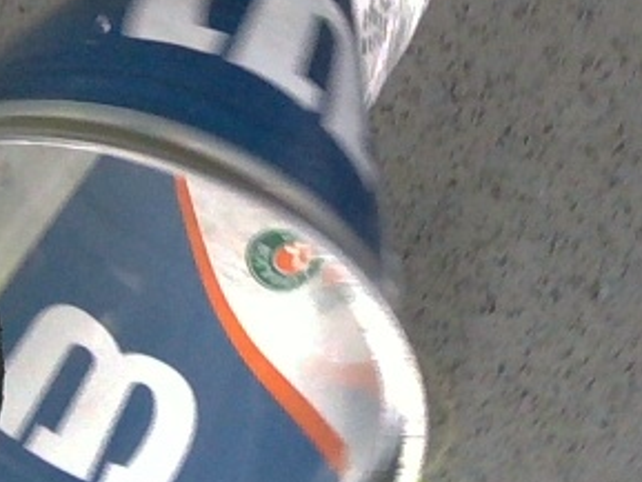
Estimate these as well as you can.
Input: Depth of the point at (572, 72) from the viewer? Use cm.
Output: 28.2 centimetres
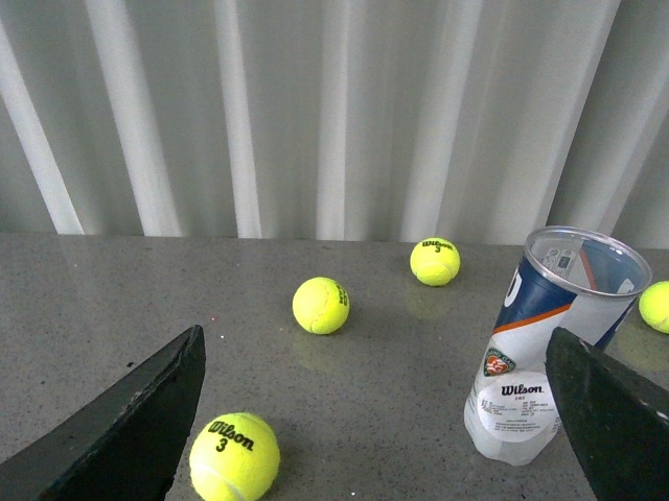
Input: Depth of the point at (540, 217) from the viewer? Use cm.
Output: 67.5 centimetres
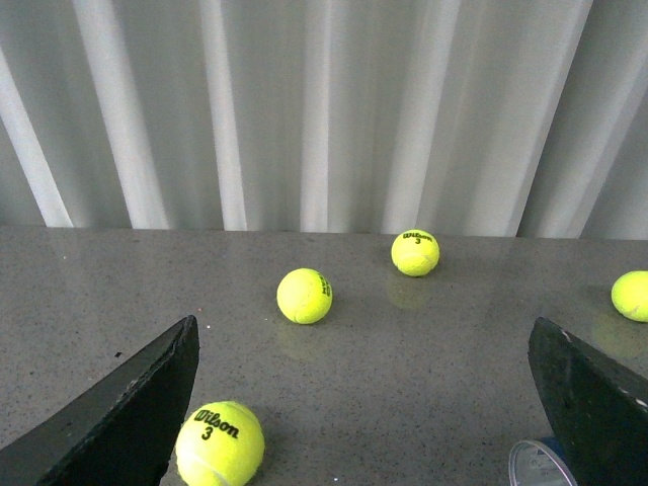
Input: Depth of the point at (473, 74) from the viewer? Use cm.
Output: 58.7 centimetres
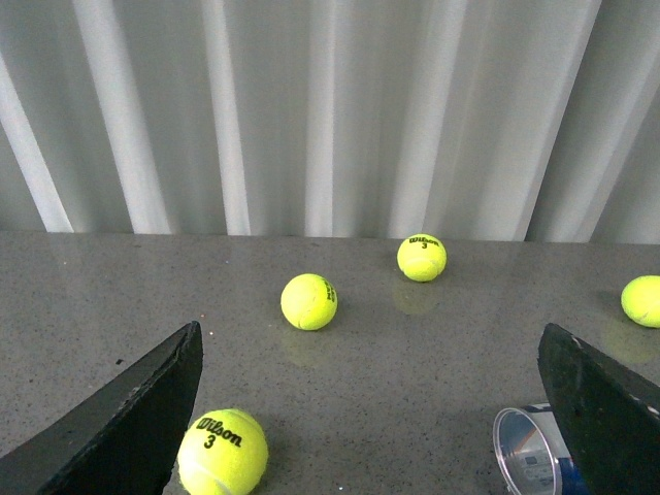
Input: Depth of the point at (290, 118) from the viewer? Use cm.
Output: 61.6 centimetres
